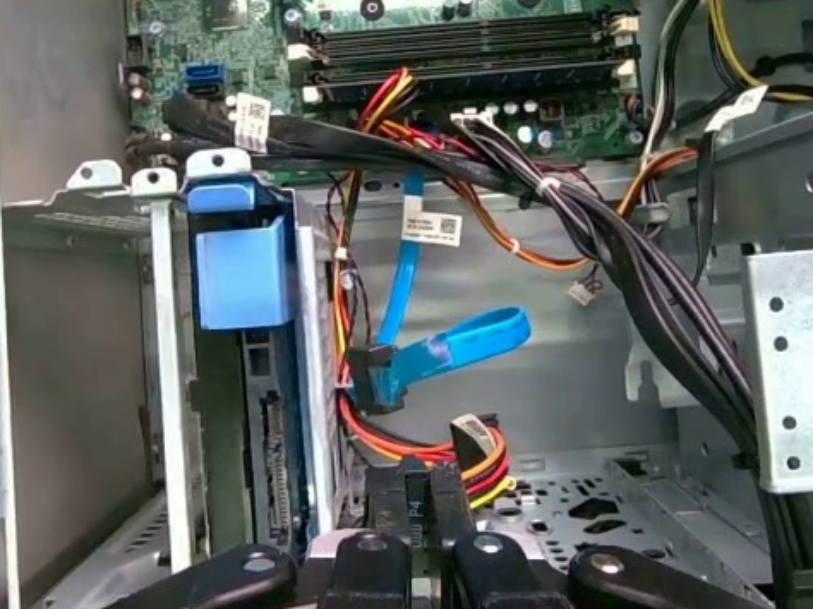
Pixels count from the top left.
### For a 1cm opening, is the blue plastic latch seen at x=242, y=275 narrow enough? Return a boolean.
false

